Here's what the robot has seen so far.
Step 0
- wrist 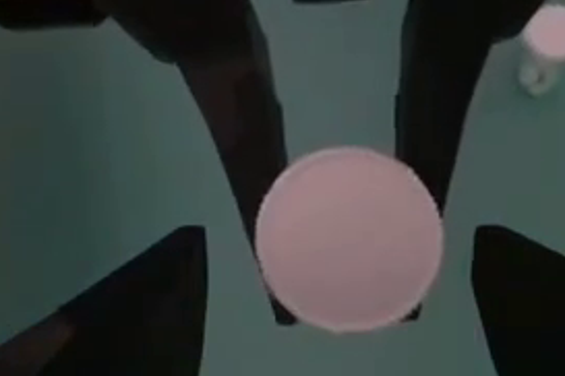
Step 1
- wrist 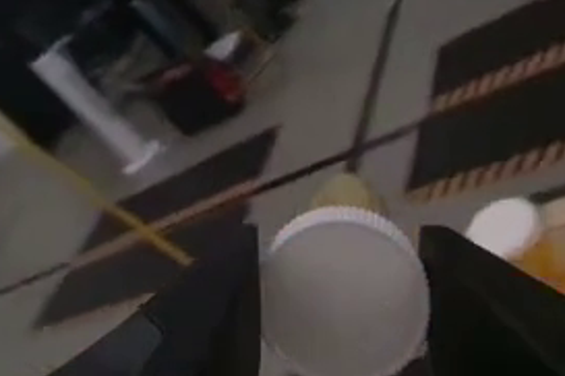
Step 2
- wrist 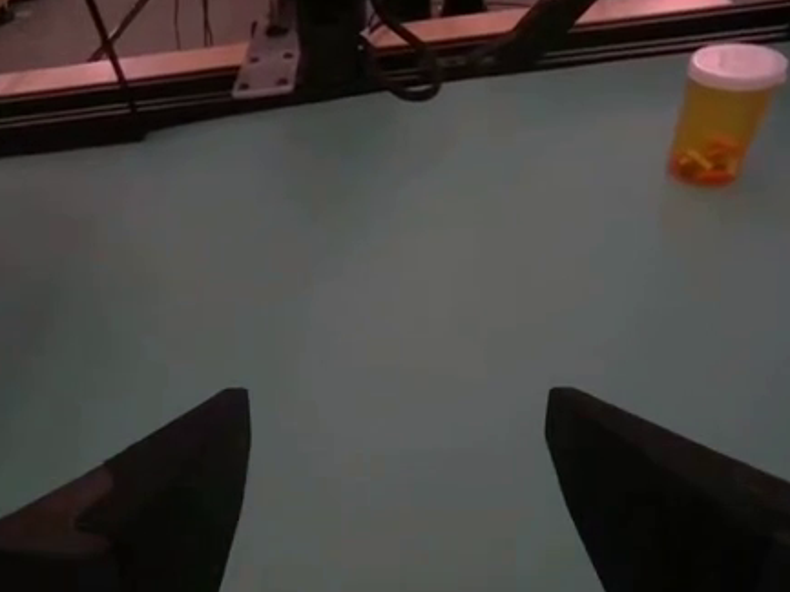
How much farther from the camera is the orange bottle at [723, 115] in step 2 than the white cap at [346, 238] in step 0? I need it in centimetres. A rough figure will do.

22

